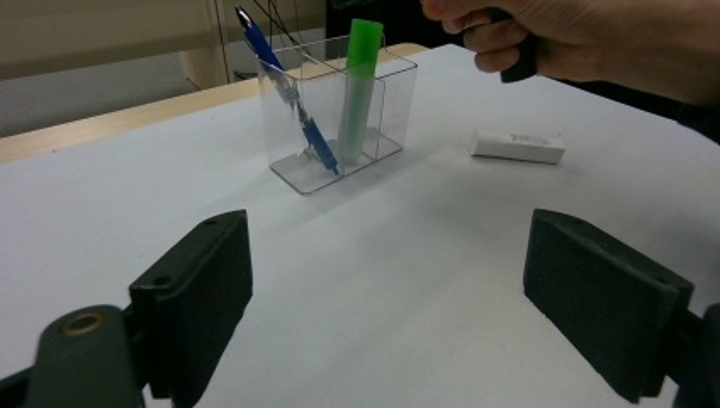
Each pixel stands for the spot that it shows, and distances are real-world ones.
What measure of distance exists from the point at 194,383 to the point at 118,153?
0.35 metres

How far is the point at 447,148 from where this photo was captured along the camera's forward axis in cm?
38.7

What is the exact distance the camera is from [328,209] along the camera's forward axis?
0.30 meters

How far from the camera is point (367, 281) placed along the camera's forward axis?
0.817 feet

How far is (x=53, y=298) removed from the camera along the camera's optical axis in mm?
225

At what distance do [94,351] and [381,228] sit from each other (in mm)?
242

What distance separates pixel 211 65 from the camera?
169.7 cm

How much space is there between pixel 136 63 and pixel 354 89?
2529 millimetres

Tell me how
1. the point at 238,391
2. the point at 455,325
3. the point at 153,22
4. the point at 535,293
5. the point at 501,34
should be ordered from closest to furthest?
the point at 535,293 < the point at 238,391 < the point at 455,325 < the point at 501,34 < the point at 153,22

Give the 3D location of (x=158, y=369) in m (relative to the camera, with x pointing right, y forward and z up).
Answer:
(-0.037, 0.067, -0.030)

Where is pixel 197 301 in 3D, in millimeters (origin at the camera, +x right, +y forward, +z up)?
(-31, 69, -18)

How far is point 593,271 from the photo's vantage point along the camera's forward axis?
7.7 centimetres

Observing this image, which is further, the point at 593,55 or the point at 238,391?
the point at 593,55

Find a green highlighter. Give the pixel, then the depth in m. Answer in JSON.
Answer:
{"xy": [360, 85], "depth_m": 0.284}

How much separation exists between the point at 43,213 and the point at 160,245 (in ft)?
0.34

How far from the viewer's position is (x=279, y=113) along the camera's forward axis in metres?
0.28

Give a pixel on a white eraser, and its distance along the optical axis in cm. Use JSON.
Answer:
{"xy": [518, 145], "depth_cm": 35.8}

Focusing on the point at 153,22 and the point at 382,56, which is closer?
the point at 382,56

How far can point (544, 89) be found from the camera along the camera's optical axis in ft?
1.70

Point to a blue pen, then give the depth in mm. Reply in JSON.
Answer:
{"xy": [289, 94], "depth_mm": 262}

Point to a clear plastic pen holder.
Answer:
[386, 101]
